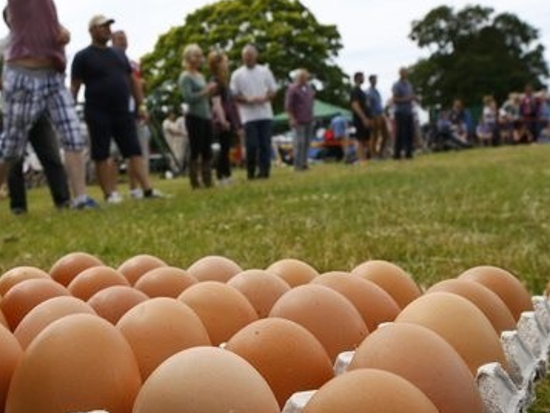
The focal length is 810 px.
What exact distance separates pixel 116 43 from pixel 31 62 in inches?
107

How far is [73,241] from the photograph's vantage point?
5.02m

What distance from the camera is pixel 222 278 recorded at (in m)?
2.10

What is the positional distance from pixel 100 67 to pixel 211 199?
1699mm

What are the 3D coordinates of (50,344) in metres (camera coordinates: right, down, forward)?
(-0.33, 0.20, 1.17)

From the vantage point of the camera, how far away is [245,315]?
5.21ft

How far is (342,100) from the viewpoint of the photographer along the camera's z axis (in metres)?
53.7

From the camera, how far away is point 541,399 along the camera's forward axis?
2.17 metres

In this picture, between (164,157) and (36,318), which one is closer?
(36,318)

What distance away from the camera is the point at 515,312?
1.82 metres

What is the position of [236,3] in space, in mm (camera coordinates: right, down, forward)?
(-2319, -12128, 48926)

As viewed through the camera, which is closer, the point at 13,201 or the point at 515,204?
the point at 515,204

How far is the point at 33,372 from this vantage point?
116 centimetres

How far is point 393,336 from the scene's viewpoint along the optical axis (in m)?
1.18

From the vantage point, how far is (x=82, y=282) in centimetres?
192

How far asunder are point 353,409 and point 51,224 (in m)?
5.68

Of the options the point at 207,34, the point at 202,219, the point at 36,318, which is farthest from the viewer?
the point at 207,34

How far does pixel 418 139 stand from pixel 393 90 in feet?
38.3

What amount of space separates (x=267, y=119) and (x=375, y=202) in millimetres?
6034

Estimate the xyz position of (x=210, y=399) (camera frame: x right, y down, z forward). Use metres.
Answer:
(-0.08, 0.24, 1.02)

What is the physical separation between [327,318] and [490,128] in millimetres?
29703

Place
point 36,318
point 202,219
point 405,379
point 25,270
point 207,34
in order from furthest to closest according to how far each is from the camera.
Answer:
point 207,34 → point 202,219 → point 25,270 → point 36,318 → point 405,379

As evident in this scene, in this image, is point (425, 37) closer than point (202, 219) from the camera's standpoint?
No
